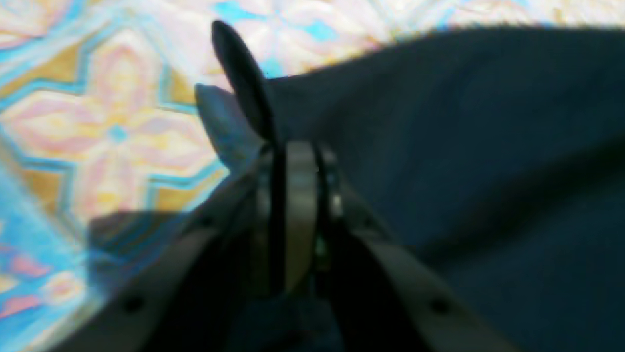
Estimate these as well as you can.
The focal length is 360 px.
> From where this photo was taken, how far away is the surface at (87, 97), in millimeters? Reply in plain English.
Seen from the camera, the surface at (87, 97) lies at a depth of 148 millimeters.
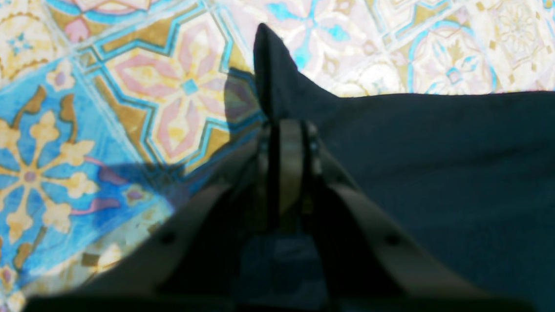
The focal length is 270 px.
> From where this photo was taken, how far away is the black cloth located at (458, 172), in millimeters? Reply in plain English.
Seen from the camera, the black cloth located at (458, 172) lies at a depth of 194 millimeters.
